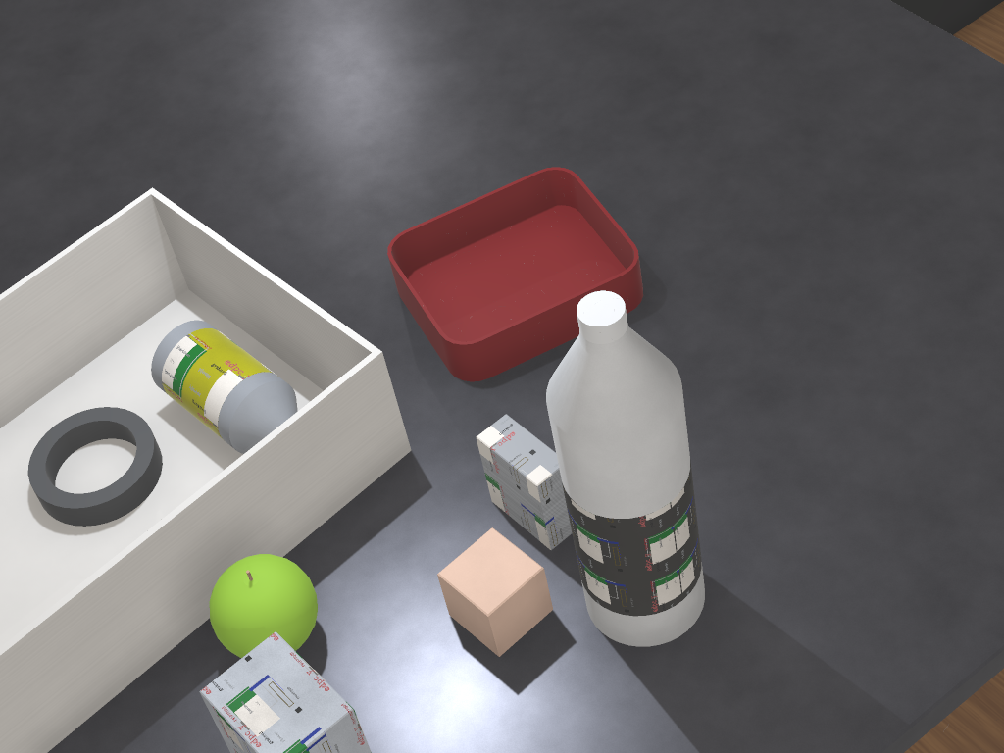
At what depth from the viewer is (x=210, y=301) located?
62.88 inches

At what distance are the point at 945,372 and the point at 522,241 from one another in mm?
389

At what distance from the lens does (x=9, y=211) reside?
1.735m

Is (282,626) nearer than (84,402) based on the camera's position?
Yes

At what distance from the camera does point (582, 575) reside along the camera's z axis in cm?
128.8

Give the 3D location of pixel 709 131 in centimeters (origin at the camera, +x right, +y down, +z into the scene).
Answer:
(19.0, -22.4, 166.3)

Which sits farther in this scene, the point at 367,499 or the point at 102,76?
the point at 102,76

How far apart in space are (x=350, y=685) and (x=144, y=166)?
64.7cm

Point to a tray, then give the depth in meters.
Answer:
(512, 272), 1.577 meters

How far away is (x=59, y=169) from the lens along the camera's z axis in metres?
1.766

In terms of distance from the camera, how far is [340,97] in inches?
69.87

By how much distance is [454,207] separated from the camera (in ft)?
5.403

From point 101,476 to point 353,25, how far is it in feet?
1.948

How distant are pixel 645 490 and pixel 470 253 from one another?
477mm

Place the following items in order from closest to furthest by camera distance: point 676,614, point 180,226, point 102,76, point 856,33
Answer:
point 676,614, point 180,226, point 856,33, point 102,76

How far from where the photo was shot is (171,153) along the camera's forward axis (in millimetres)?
1757

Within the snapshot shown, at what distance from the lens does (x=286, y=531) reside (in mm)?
1400

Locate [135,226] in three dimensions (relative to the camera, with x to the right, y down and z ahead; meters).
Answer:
(-0.311, -0.127, 1.541)
